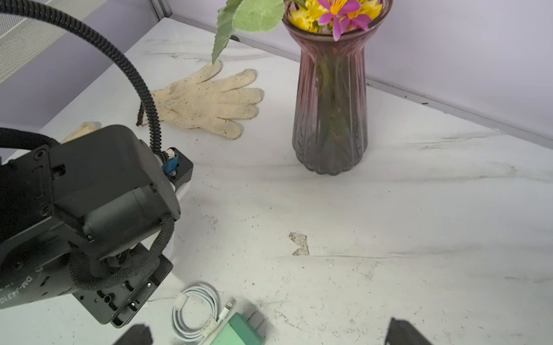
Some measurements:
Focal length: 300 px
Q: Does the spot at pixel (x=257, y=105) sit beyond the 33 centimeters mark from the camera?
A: yes
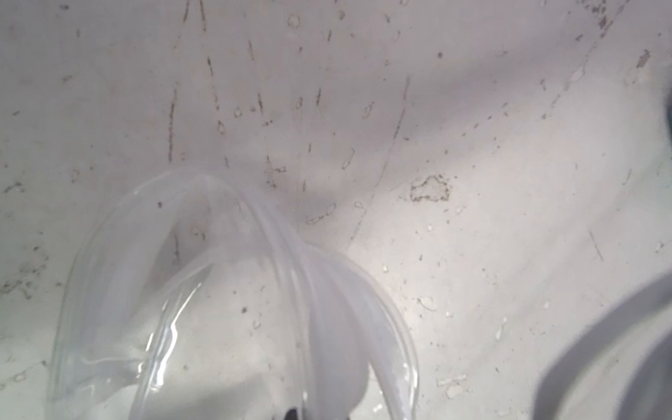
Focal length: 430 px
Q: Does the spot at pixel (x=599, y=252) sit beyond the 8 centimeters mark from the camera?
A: yes
